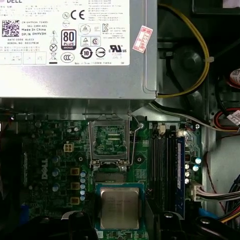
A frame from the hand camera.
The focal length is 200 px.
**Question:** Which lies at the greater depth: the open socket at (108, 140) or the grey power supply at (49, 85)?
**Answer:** I think the open socket.

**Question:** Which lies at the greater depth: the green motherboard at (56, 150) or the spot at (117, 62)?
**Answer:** I think the green motherboard at (56, 150).

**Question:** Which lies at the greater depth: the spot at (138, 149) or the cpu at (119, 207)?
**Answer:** I think the spot at (138, 149).

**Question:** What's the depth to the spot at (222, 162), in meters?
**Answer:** It's roughly 0.271 m from the lens.

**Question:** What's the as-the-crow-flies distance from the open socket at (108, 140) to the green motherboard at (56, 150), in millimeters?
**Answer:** It comes to 68 mm.

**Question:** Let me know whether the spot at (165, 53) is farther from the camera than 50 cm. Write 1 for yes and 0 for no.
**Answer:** 0

